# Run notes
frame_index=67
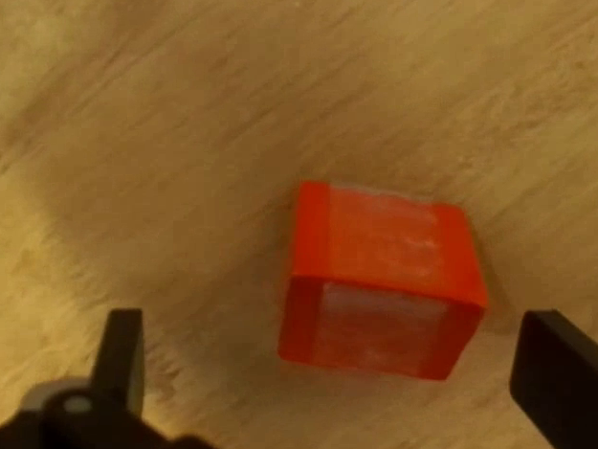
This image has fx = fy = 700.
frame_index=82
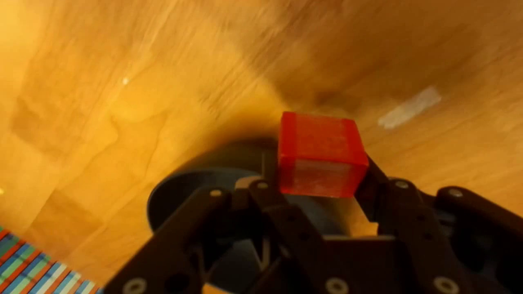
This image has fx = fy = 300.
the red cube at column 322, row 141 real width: 44 millimeters.
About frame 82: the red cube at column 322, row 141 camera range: 157 millimeters.
